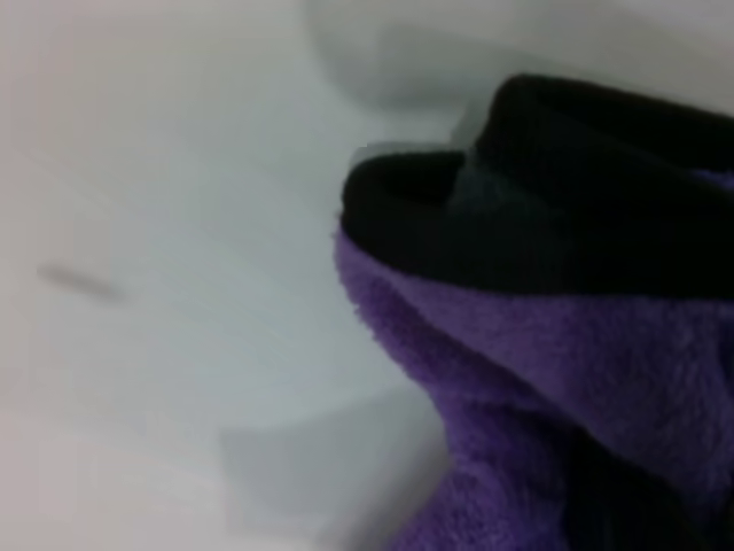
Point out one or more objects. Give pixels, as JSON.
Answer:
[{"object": "rag", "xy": [551, 346]}]

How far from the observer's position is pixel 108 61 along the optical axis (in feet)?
0.385

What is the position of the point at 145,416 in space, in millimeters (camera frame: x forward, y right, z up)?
(135, -41, -26)

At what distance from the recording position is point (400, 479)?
141 millimetres

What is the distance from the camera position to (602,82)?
0.395 feet

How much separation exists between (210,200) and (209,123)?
13 mm

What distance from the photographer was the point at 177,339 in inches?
5.25

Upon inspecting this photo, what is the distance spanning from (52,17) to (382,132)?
58 millimetres

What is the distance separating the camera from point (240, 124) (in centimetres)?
12.0

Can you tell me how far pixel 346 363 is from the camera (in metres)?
0.132

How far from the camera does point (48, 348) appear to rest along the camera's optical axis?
0.131 meters

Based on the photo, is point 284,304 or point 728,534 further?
point 284,304

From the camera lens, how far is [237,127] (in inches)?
4.72

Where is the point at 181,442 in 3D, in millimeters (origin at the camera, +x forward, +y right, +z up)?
(136, -35, -31)

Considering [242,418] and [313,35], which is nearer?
[313,35]

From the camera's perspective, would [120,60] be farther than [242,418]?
No

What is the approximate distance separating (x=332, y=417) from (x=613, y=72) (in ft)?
0.263
